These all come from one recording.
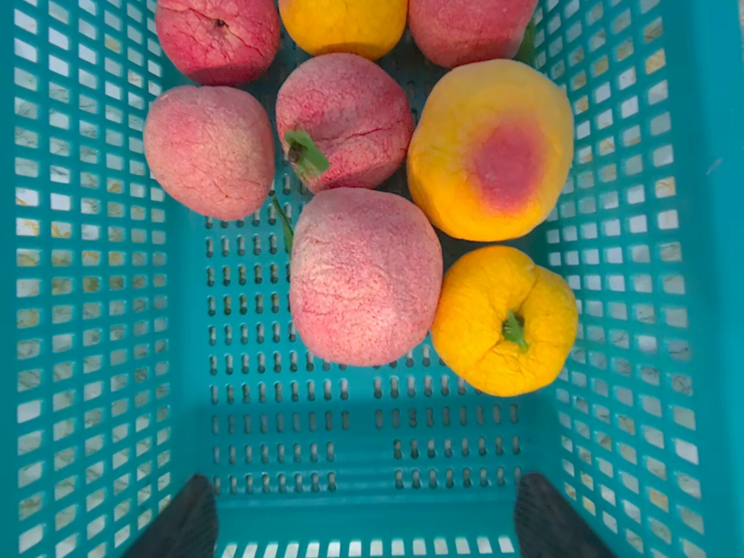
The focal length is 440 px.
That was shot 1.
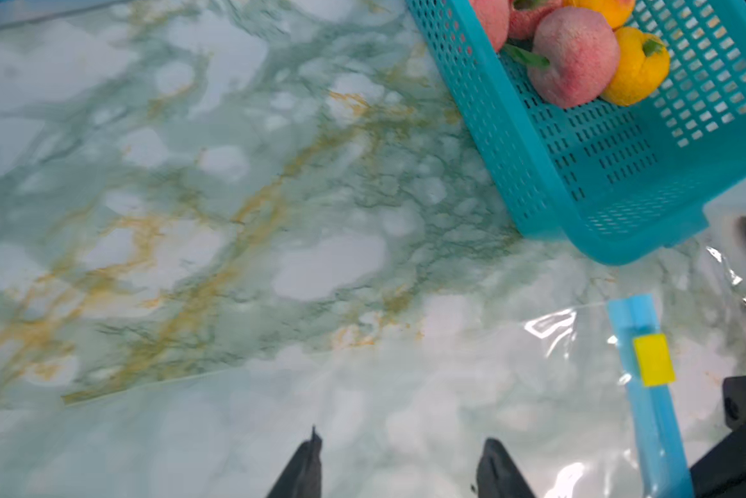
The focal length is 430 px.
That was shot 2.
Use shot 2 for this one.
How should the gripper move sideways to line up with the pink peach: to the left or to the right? Right
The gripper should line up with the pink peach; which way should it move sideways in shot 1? Left
